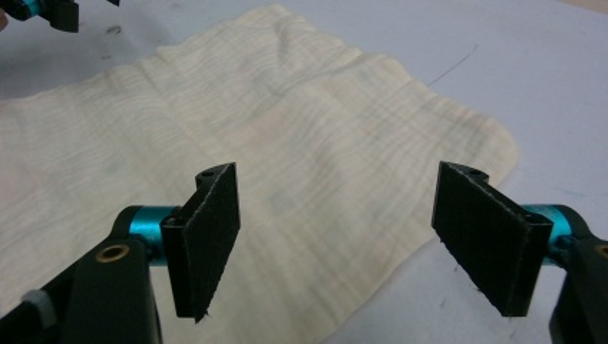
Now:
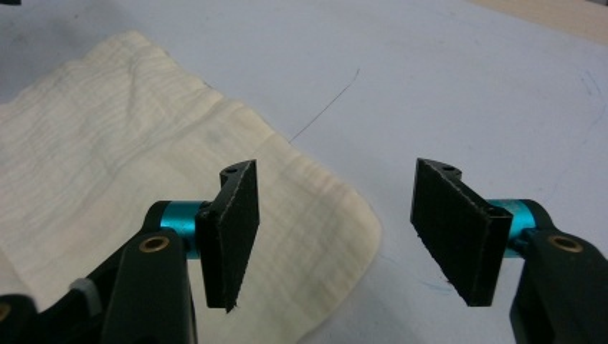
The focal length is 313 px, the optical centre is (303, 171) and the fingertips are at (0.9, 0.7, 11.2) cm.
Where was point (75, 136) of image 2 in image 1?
[238, 70]
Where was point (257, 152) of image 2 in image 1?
[400, 90]
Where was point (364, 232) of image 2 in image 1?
[507, 144]
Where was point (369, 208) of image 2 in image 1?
[507, 130]
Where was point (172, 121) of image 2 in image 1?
[322, 65]
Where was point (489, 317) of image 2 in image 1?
out of view
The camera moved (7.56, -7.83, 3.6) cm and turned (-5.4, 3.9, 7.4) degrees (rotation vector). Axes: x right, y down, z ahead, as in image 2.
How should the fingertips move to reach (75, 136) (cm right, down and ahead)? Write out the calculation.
Match in image 1: (238, 70)
Lens distortion: small
With the camera's turn undone = (238, 70) rotated by (5.4, -3.9, -7.4) degrees = (198, 45)
Disparity in x = 198 - 75 = 123 px
Pixels from centre = 198 - 303 = -105 px
Depth = (focal length * move right - pixels from centre * move ahead) / disparity = (313 * 7.56 - (-105) * 3.6) / 123 = (2366.28 - (-378)) / 123 = 2744.28 / 123 = 22.3 cm
Right of the camera ~ -16.4 cm
Down from the camera ~ -2.5 cm
Offset = (right, down, depth) - fingertips = (-16.4, -2.5, 22.3) - (0.9, 0.7, 11.2) = (-17.3, -3.2, 11.1) cm
Would the fingertips close on that exact spot? no
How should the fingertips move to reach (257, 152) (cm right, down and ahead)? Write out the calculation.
Match in image 1: (400, 90)
Lens distortion: small
With the camera's turn undone = (400, 90) rotated by (5.4, -3.9, -7.4) degrees = (367, 49)
Disparity in x = 367 - 257 = 110 px
Pixels from centre = 367 - 303 = 64 px
Depth = (focal length * move right - pixels from centre * move ahead) / disparity = (313 * 7.56 - 64 * 3.6) / 110 = (2366.28 - 230.4) / 110 = 2135.88 / 110 = 19.4 cm
Right of the camera = (x - centre x) * depth / focal length = (257 - 303) * 19.4 / 313 = -2.9 cm
Down from the camera = (y - centre y) * depth / focal length = (152 - 171) * 19.4 / 313 = -1.2 cm
Offset = (right, down, depth) - fingertips = (-2.9, -1.2, 19.4) - (0.9, 0.7, 11.2) = (-3.8, -1.9, 8.2) cm
Would the fingertips close on that exact spot? no
